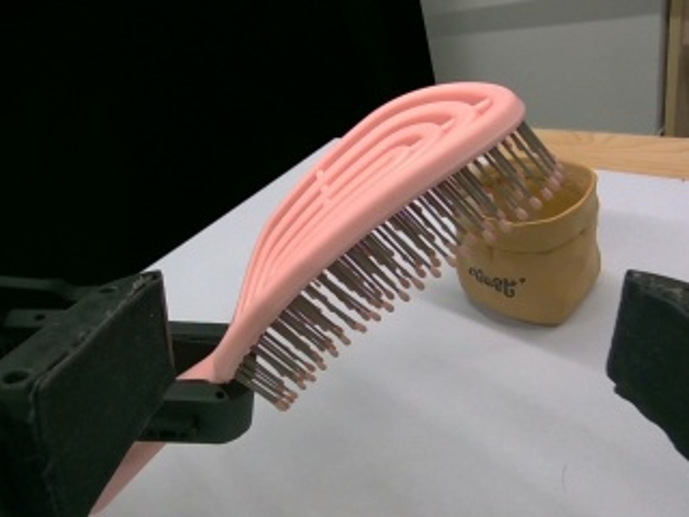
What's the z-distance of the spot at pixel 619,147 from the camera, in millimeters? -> 429 millimeters
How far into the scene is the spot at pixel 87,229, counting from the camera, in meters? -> 1.134 meters
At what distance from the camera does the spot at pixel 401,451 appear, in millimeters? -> 245 millimeters
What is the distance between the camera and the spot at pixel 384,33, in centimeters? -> 140.0 centimeters
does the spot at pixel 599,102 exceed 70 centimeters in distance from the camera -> yes
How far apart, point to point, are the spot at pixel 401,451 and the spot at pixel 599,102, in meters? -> 1.418 meters
